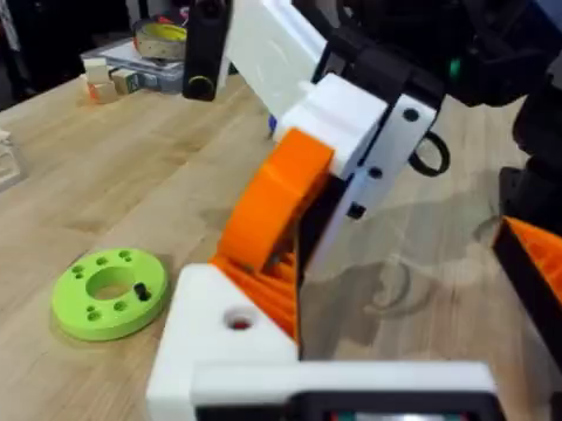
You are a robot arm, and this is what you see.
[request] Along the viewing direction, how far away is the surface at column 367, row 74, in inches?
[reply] Roughly 7.8in.
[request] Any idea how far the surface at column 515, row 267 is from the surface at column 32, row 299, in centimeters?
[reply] Roughly 36.3cm.
